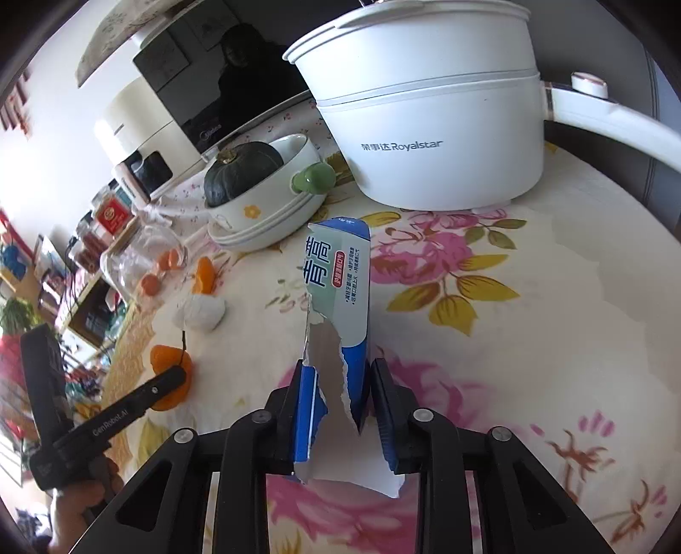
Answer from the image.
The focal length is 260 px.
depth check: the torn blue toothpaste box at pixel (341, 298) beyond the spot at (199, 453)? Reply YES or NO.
YES

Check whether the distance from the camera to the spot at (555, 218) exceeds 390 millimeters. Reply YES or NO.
NO

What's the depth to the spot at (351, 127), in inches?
Roughly 6.9 inches from the viewpoint.

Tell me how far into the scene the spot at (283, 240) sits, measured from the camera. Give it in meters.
Around 0.286 meters.

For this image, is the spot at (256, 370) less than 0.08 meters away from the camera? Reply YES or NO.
NO

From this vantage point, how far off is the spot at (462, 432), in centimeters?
Roughly 7.4 centimeters.

